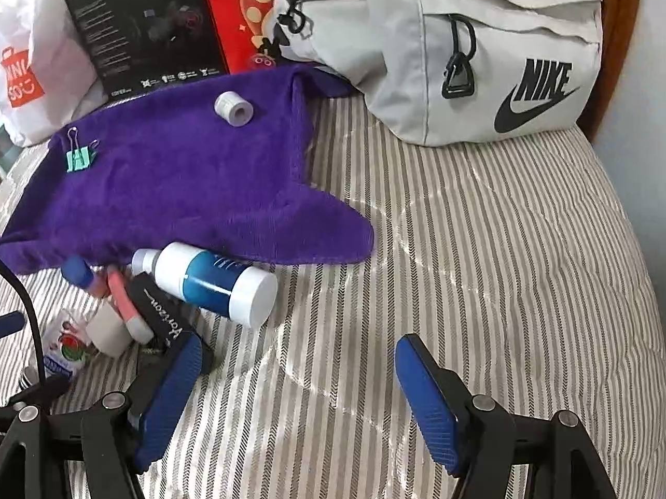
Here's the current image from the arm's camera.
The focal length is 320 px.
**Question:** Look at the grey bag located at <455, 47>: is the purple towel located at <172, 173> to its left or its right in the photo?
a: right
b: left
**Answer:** b

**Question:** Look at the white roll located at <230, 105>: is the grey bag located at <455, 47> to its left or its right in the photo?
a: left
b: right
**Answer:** b

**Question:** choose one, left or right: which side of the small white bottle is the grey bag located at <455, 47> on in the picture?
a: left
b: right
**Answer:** b

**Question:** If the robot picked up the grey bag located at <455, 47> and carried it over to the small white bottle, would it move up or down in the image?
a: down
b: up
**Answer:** a

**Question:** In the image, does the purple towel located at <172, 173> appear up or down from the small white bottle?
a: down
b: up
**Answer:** b

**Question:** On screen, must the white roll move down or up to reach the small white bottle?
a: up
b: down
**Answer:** b

